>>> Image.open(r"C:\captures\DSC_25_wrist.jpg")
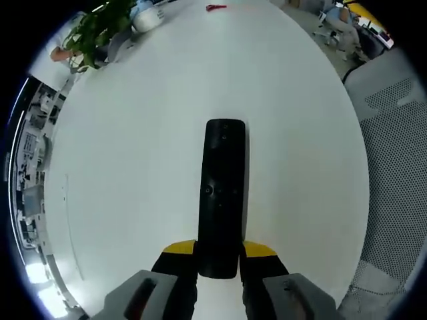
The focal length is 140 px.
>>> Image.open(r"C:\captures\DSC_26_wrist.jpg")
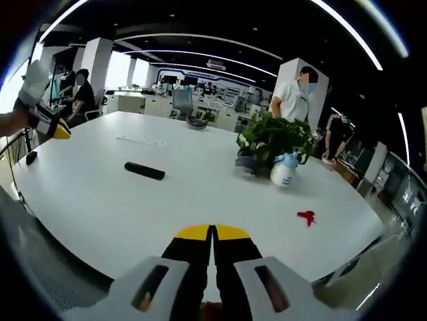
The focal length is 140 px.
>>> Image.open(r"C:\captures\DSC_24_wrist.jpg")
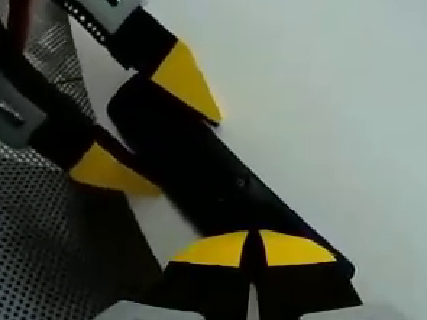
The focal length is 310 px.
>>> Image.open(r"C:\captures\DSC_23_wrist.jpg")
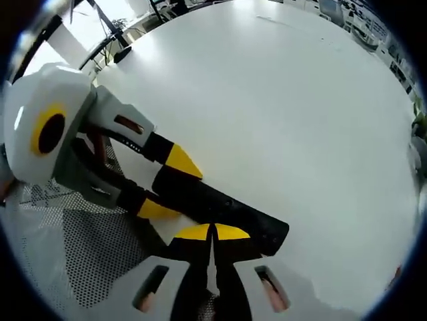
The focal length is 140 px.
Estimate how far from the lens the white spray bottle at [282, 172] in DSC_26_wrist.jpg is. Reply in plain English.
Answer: The depth is 52.1 cm.
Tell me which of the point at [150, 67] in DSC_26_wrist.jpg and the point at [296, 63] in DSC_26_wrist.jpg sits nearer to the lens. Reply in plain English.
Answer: The point at [296, 63] in DSC_26_wrist.jpg, it seems.
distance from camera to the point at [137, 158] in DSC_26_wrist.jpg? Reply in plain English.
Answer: Around 49.4 cm.
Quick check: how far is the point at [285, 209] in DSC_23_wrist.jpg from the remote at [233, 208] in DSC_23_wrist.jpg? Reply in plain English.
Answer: About 5.6 cm apart.
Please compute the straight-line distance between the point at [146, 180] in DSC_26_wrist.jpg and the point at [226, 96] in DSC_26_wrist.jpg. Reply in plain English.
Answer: I'd say 607.9 cm.
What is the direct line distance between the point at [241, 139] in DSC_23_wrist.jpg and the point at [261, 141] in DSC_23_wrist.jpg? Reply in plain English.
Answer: Close to 2.4 cm.
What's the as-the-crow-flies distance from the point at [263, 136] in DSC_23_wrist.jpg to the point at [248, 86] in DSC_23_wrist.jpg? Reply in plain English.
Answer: Approximately 8.4 cm.
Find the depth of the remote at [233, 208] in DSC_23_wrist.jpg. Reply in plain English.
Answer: It's about 12.9 cm away.
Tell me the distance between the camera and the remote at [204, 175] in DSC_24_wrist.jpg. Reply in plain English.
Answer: 14.9 cm or so.
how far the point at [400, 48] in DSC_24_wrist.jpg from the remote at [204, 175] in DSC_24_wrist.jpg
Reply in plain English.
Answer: Close to 12.5 cm.
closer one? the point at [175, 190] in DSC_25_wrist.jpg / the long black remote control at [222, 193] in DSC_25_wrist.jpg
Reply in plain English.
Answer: The closer one is the long black remote control at [222, 193] in DSC_25_wrist.jpg.
